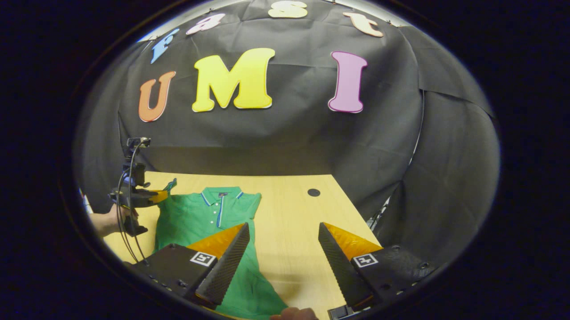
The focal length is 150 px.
Operator: I wonder if the spot at pixel (359,174) is further away from the camera than the spot at pixel (301,110). (Y/N)
Robot: Y
Operator: the depth at the spot at pixel (348,242) in mm?
Robot: Maybe 93 mm.
Operator: In this photo, does the spot at pixel (360,154) lie less than 300 mm from the point the shot was taken from? (Y/N)
Robot: N
Operator: Need to know how much deeper the spot at pixel (209,184) is than the spot at pixel (260,102). I need it in mm.
Robot: 88 mm.
